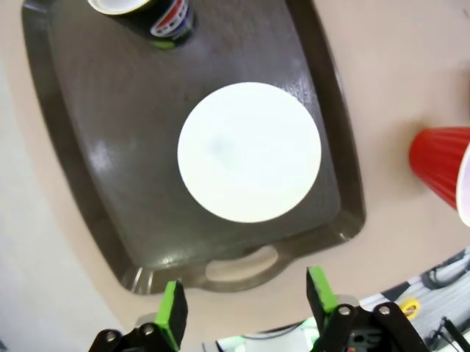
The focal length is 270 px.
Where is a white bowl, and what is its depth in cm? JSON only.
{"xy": [250, 150], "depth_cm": 20.7}
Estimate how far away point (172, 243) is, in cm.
28.7
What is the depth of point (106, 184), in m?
0.266
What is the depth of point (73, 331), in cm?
34.5
